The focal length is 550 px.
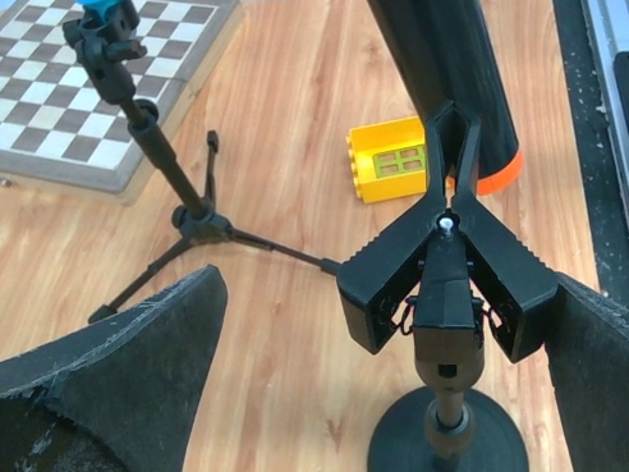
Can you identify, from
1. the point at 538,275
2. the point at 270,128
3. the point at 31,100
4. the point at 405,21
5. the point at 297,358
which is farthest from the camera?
the point at 31,100

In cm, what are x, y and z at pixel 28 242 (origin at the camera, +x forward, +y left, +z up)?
(55.6, 26.6, -0.5)

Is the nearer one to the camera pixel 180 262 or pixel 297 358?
pixel 297 358

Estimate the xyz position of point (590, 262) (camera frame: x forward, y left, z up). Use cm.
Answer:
(42.9, -22.5, -2.2)

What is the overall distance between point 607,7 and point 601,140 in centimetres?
18.4

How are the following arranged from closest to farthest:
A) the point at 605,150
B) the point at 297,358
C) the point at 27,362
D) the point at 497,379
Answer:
the point at 27,362 → the point at 497,379 → the point at 297,358 → the point at 605,150

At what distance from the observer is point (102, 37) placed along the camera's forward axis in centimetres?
34.1

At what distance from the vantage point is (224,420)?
0.430 meters

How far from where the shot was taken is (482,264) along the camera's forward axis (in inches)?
5.11

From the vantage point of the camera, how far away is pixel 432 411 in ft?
0.857

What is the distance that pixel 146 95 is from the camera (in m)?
0.594

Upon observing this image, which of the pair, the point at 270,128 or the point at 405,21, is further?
the point at 270,128

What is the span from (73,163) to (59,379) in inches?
20.80

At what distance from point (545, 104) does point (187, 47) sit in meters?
0.389

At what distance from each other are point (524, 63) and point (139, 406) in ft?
1.830

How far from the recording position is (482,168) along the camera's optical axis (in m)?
0.205

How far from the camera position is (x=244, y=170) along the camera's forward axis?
551 mm

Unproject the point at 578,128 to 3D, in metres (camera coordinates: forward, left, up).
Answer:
(0.517, -0.262, 0.106)

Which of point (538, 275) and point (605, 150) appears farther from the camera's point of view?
point (605, 150)

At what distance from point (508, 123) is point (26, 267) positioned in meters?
0.482

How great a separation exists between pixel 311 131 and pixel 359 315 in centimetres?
44.5

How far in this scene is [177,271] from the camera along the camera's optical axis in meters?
0.508

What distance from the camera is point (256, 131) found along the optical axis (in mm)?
575
